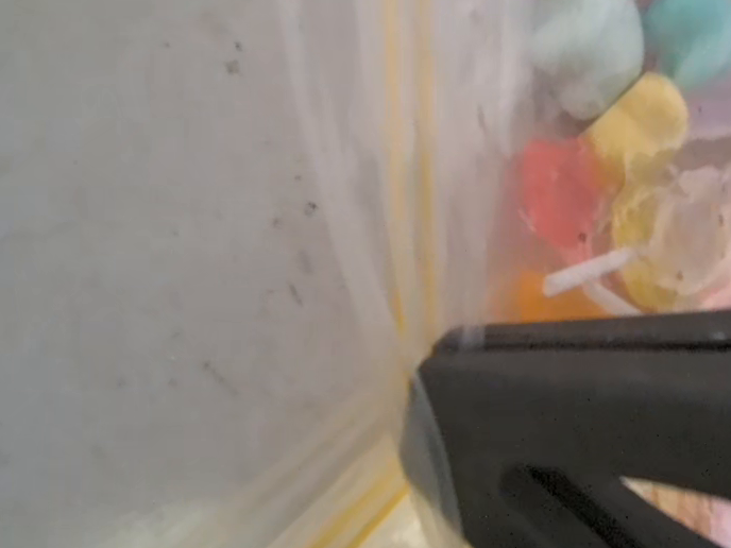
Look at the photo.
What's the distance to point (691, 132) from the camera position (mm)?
Maybe 120 mm.

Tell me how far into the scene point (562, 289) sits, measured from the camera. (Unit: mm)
Roughly 112 mm from the viewpoint.

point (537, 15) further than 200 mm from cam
No.

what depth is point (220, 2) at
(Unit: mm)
About 89 mm from the camera.

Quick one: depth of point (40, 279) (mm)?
84 mm from the camera.

